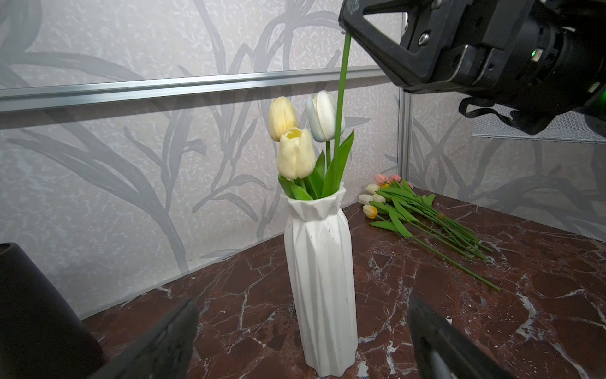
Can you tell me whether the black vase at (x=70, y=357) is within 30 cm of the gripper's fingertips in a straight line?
No.

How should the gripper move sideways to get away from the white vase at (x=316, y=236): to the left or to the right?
Left.

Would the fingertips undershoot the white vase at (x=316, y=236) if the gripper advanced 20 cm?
No.

